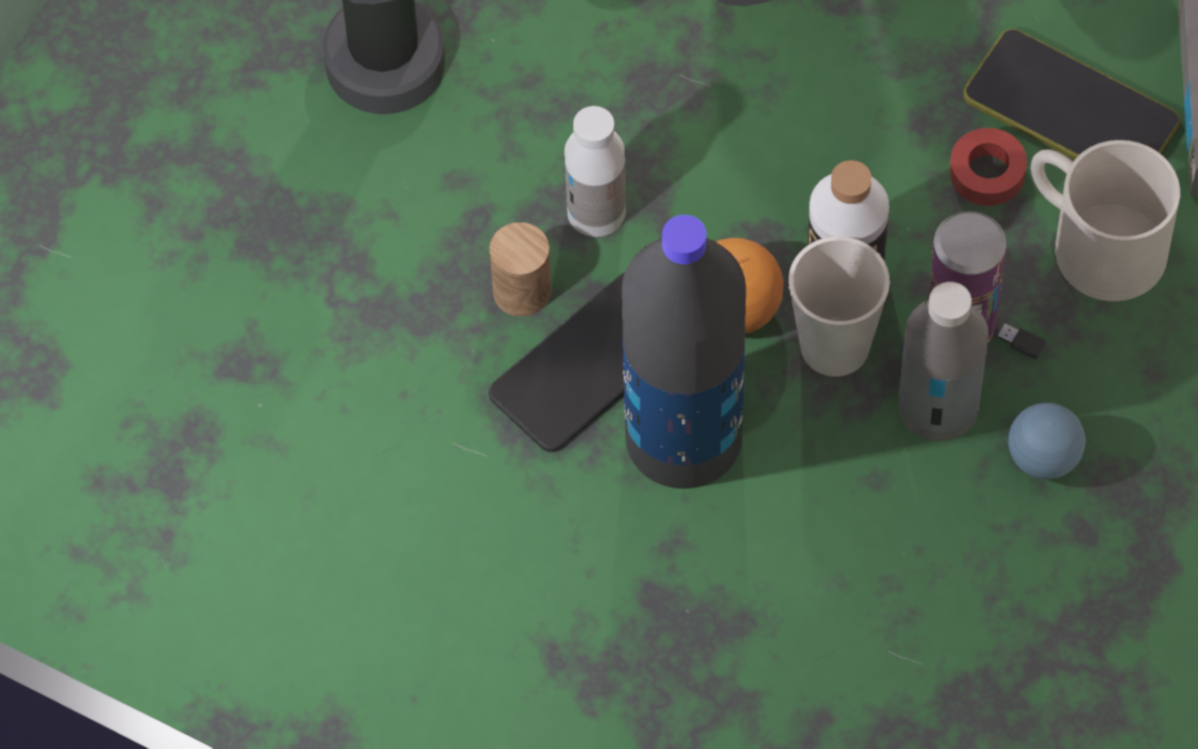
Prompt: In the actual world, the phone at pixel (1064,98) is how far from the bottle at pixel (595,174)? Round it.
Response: 0.4 meters.

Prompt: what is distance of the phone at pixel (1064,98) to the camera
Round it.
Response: 3.6 meters.

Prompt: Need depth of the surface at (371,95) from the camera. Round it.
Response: 3.5 meters.

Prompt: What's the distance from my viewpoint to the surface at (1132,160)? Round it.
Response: 3.5 meters.

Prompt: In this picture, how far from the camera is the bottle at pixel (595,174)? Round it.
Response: 3.4 meters.

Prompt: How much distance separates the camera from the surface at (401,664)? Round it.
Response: 3.4 meters.

